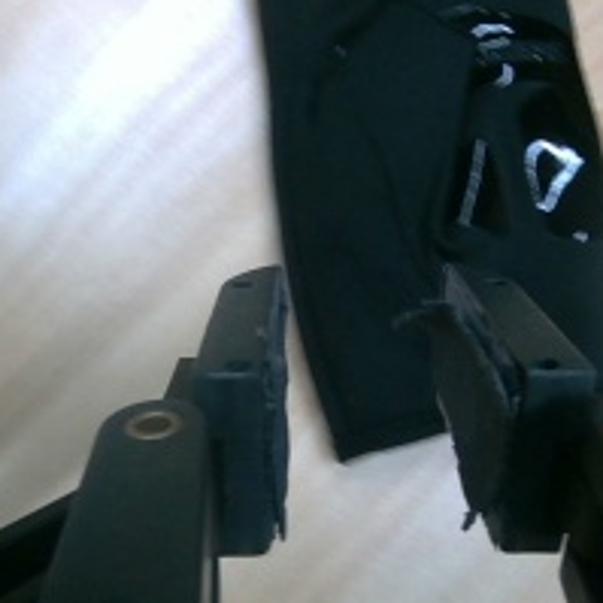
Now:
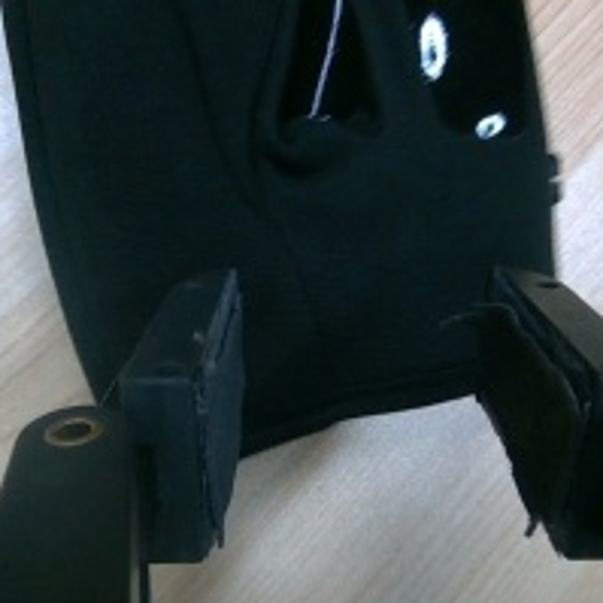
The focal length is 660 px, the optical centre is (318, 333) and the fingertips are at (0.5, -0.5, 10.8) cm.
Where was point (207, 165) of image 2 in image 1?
[396, 258]
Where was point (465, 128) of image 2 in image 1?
[563, 234]
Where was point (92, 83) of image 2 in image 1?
[327, 206]
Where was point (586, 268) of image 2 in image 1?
out of view
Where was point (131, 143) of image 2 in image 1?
[350, 246]
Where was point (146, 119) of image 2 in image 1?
[360, 229]
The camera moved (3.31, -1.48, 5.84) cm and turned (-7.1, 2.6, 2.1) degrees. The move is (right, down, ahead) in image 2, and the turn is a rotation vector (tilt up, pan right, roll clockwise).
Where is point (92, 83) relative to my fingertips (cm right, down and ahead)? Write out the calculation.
Same point in image 1: (327, 206)
Lens distortion: small
Corrected for the turn = (327, 206) rotated by (7.1, -2.6, -2.1) degrees = (290, 119)
Disparity in x = 290 − 92 = 198 px
Pixels from centre = 290 − 318 = -28 px
Depth = (focal length × move right − pixels from centre × move ahead) / disparity = (660 × 3.31 − (-28) × 5.84) / 198 = (2184.6 − (-163.52)) / 198 = 2348.12 / 198 = 11.9 cm
Right of the camera = (x − centre x) × depth / focal length = (92 − 318) × 11.9 / 660 = -4.1 cm
Down from the camera = (y − centre y) × depth / focal length = (83 − 333) × 11.9 / 660 = -4.5 cm
Offset = (right, down, depth) − fingertips = (-4.1, -4.5, 11.9) − (0.5, -0.5, 10.8) = (-4.6, -4.0, 1.1) cm
If I closed now, would that point be between the fingertips? no
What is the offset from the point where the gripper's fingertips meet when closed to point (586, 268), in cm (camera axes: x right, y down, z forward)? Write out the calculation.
Same point in image 1: out of view, so can't triangulate
Depth by eye ≈ 14.9 cm
Right of the camera = (x − centre x) × depth / focal length = (586 − 318) × 14.9 / 660 = 6.1 cm
Down from the camera = (y − centre y) × depth / focal length = (268 − 333) × 14.9 / 660 = -1.5 cm
Offset = (right, down, depth) − fingertips = (6.1, -1.5, 14.9) − (0.5, -0.5, 10.8) = (5.6, -1.0, 4.1) cm
If I closed now, would that point be between the fingertips? no
